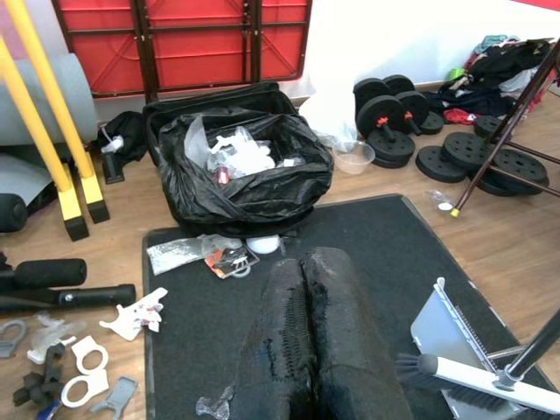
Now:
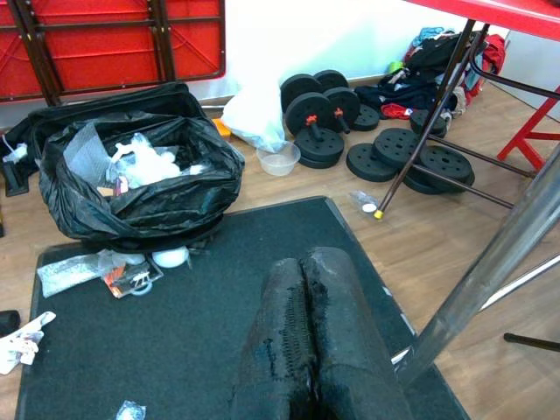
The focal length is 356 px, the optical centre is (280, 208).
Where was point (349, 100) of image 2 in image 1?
[418, 103]
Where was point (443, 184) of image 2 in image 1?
[518, 185]
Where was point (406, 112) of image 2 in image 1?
[469, 117]
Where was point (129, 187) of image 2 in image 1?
[234, 176]
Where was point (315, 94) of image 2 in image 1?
[388, 96]
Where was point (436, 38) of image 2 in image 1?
[500, 45]
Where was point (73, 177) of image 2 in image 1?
[191, 164]
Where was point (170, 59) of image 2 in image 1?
[257, 60]
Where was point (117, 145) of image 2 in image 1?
[218, 138]
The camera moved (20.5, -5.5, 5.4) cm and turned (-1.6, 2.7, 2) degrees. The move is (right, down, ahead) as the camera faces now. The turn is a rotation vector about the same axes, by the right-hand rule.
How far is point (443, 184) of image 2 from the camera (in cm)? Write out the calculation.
Match in image 1: (518, 185)
Lens distortion: small
With the camera's turn undone = (518, 185) rotated by (1.6, -2.7, -2) degrees = (494, 168)
Shift in x = 494 - 443 = 51 px
Pixels from centre = 494 - 280 = 214 px
Depth = (focal length × move right - pixels from centre × move ahead) / shift = (356 × 20.5 - 214 × 5.4) / 51 = (7298 - 1155.6) / 51 = 6142.4 / 51 = 120.4 cm
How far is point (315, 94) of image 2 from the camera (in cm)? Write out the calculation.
Match in image 1: (388, 96)
Lens distortion: small
With the camera's turn undone = (388, 96) rotated by (1.6, -2.7, -2) degrees = (367, 83)
Shift in x = 367 - 315 = 52 px
Pixels from centre = 367 - 280 = 87 px
Depth = (focal length × move right - pixels from centre × move ahead) / shift = (356 × 20.5 - 87 × 5.4) / 52 = (7298 - 469.8) / 52 = 6828.2 / 52 = 131.3 cm
